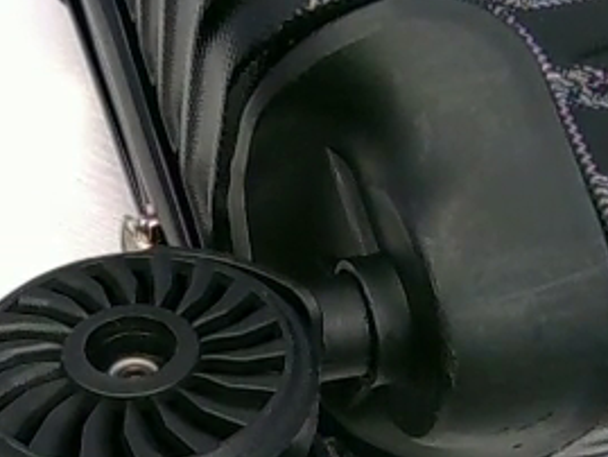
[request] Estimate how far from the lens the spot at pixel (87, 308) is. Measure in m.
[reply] 0.142 metres
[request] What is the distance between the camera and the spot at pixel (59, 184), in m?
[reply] 0.386 metres
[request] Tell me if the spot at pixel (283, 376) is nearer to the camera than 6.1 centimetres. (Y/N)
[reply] N
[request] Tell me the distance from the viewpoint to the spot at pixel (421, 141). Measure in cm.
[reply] 20.8 centimetres
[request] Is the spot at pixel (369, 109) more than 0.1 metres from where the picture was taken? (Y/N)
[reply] Y
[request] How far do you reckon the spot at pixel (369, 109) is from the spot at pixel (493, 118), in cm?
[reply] 2.8 centimetres
